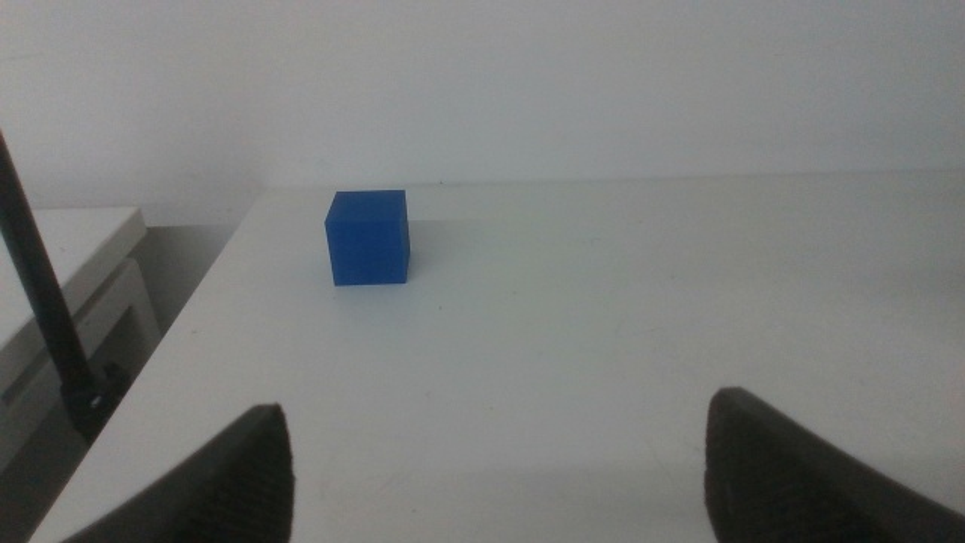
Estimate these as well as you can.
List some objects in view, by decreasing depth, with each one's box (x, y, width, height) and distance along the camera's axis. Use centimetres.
black metal pole: [0, 133, 118, 309], 47.6 cm
blue cube: [326, 190, 84, 95], 46.9 cm

